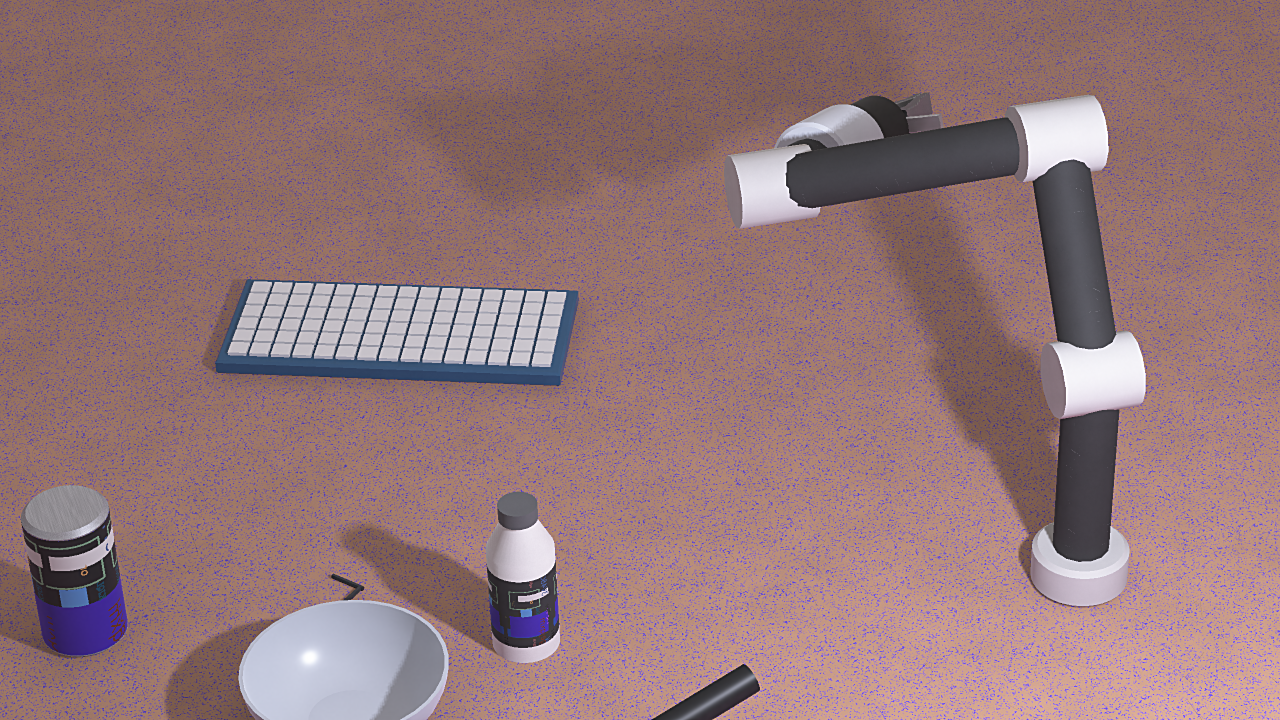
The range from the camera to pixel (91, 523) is two hundred twenty-nine centimetres.
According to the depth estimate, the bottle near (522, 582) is two hundred twenty-nine centimetres from the camera.
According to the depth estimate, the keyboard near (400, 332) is two hundred sixty-seven centimetres from the camera.
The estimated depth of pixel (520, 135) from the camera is two hundred ninety-seven centimetres.
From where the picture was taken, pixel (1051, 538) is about two hundred thirty-eight centimetres away.
